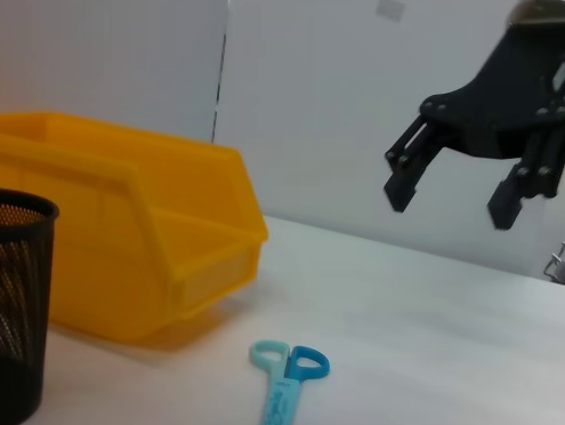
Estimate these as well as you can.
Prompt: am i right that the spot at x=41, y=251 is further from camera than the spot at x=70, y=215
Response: No

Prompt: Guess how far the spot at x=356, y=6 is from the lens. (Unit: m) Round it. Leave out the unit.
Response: 0.79

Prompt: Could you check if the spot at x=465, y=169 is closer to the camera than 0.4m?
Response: No

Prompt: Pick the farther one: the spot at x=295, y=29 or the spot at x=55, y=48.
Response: spot at x=295, y=29

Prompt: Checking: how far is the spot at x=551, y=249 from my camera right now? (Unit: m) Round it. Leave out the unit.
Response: 2.30

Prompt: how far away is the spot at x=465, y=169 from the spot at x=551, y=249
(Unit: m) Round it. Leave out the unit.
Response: 1.67

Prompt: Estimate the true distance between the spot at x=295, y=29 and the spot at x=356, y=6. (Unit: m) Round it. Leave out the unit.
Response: 0.08

